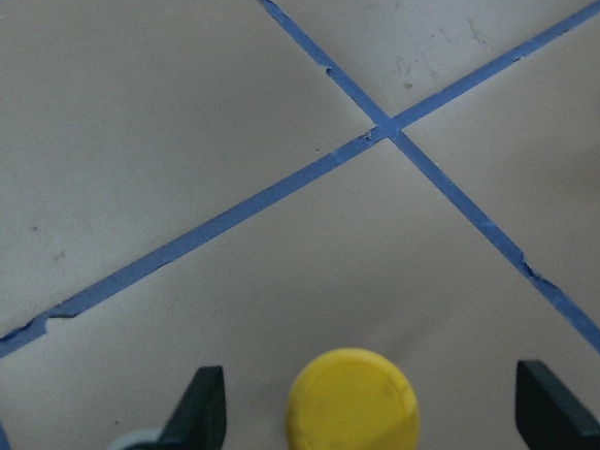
Under 1.3 cm from my fingertips to the yellow button at pixel (352, 398)? Reply YES or NO. Answer: NO.
